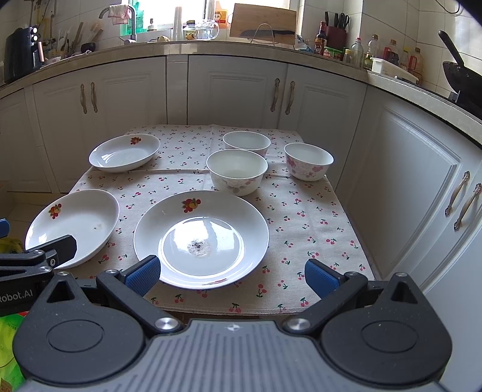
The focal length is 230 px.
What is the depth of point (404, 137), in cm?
58.4
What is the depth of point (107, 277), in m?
0.078
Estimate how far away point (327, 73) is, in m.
0.733
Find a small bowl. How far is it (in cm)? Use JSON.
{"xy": [236, 170], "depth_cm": 44.6}
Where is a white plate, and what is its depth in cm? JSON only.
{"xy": [208, 244], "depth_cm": 31.0}
